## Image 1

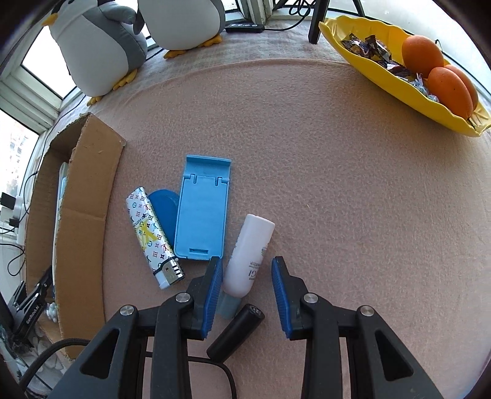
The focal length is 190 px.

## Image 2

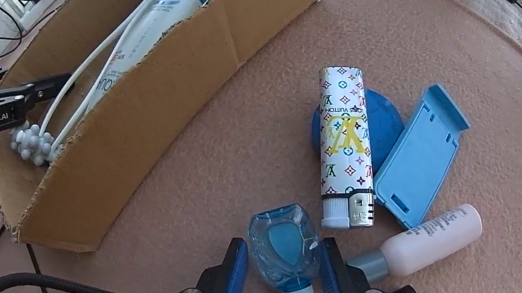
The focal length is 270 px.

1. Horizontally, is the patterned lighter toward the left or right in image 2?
right
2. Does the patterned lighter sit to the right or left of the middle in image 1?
left
